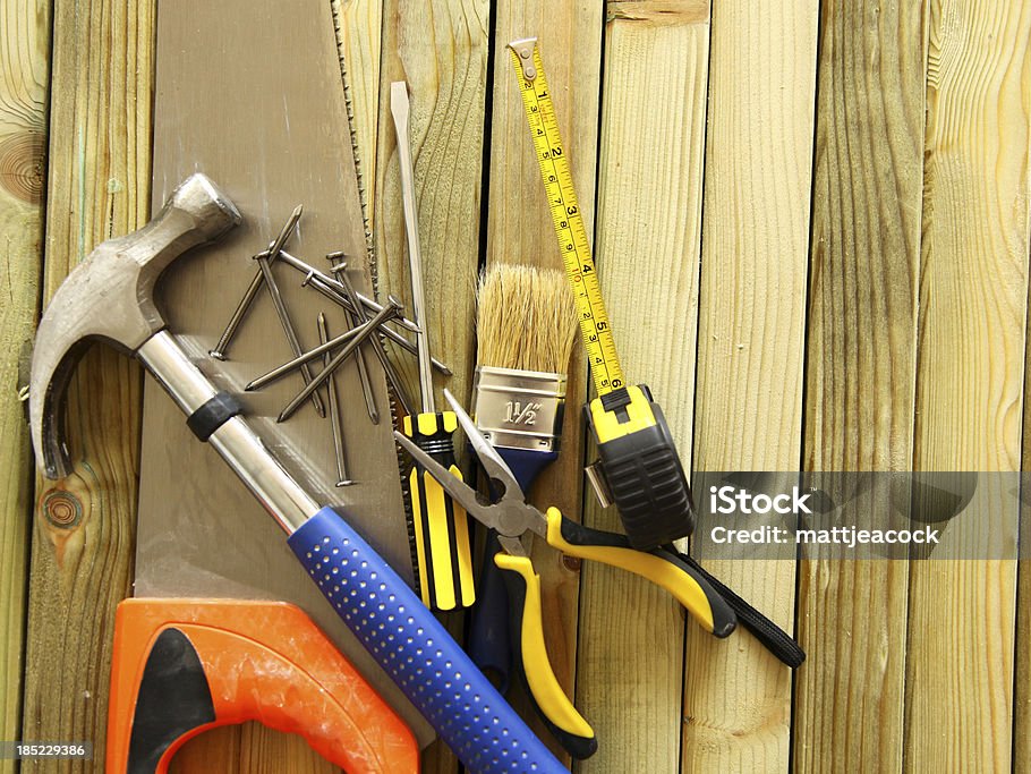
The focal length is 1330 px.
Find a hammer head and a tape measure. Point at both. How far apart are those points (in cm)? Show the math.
Hammer head: pixel (113, 304), depth: about 56.1 cm
Tape measure: pixel (616, 403), depth: about 55.7 cm
Offset in the image plane: about 21.6 cm
Depth offset = 56.1 - 55.7 = 0.4 cm
Straight-line distance = sqrt(offset in the image plane^2 + depth offset^2) = sqrt(21.6^2 + 0.4^2) = 21.6 cm
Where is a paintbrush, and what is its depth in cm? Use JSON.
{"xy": [517, 411], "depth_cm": 56.8}
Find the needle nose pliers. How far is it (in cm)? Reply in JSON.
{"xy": [569, 543], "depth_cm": 56.0}
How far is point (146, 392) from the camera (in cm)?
58.1
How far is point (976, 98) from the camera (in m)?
0.60
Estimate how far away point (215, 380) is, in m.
0.58
